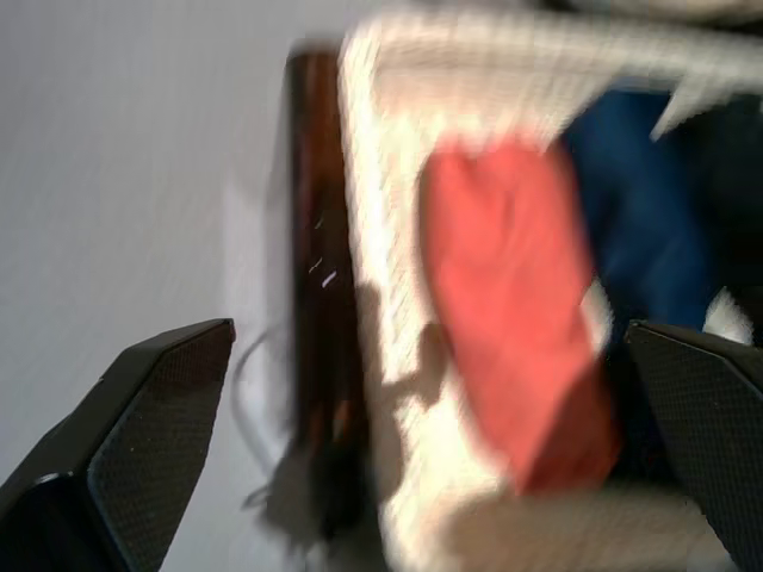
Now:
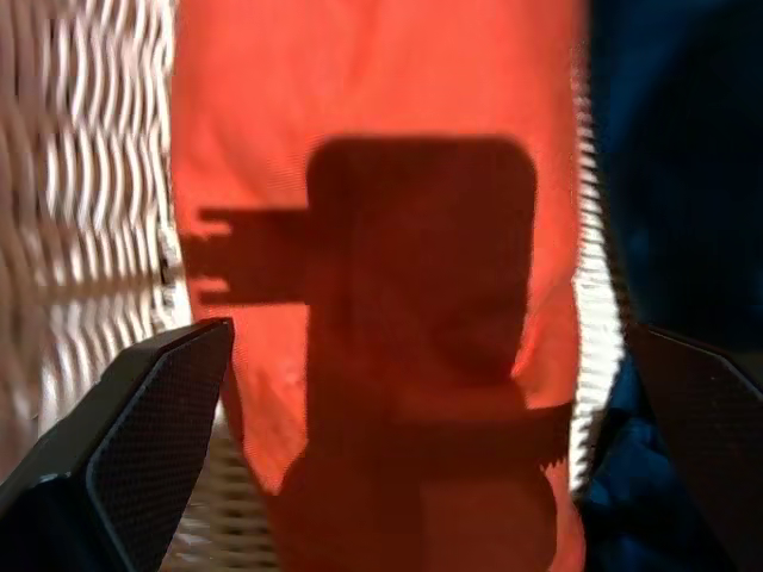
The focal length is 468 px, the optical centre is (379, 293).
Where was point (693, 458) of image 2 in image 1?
on the gripper
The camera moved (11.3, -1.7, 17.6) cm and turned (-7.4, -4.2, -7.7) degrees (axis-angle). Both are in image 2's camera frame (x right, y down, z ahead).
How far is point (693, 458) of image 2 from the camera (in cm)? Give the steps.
Match in image 1: it moves with the camera, so can't triangulate
Depth ~ 8.2 cm
